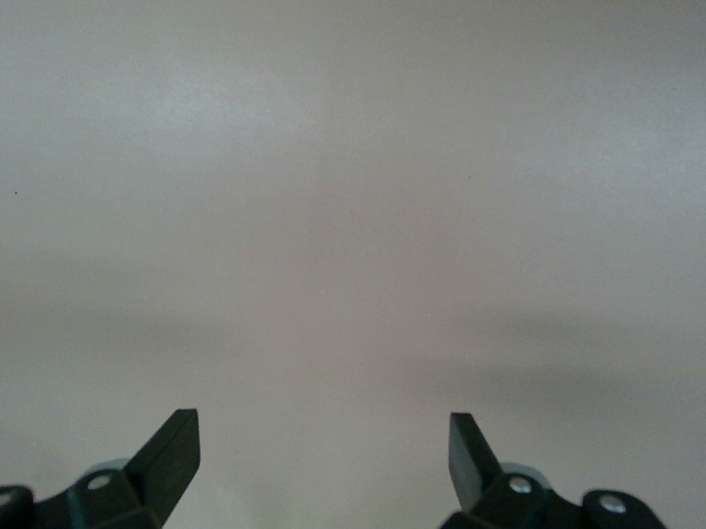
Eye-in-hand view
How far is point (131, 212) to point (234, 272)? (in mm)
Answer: ~148 mm
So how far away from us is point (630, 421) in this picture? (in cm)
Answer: 51.9 cm.
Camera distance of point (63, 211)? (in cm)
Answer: I'd estimate 53.5 cm.
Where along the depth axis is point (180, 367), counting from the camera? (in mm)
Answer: The camera is 559 mm from point (180, 367).
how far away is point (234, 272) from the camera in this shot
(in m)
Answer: That's 0.531 m.
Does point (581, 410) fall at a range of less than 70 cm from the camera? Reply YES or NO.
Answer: YES.
